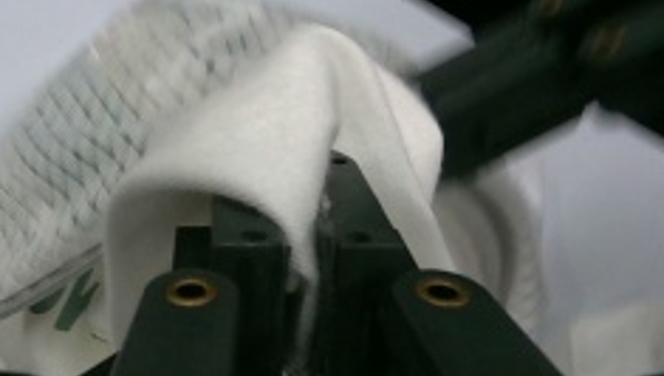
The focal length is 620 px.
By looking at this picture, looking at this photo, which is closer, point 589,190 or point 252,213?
point 252,213

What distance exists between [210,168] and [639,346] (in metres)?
0.309

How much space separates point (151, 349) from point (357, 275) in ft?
0.094

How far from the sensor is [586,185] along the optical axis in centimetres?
39.8

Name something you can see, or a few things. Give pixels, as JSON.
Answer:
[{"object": "garment", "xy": [252, 111]}]

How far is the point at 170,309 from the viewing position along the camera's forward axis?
6.6cm

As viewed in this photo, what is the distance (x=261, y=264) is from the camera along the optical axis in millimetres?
78

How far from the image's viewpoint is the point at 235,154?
9.2cm

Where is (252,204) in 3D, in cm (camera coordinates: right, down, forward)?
(-1.2, 0.2, 8.8)

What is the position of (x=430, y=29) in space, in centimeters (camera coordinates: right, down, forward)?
(7.1, -11.7, 46.2)

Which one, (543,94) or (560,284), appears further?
(560,284)

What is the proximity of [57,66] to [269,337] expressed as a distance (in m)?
0.299

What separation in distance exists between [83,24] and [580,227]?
31.3 centimetres

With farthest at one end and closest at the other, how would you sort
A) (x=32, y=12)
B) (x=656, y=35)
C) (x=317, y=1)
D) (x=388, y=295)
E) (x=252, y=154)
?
(x=317, y=1) > (x=32, y=12) > (x=656, y=35) > (x=252, y=154) > (x=388, y=295)

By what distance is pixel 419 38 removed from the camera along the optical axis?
0.450 m

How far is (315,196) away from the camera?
0.305 feet

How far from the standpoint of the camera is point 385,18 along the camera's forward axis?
452 mm

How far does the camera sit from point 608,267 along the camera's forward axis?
362mm
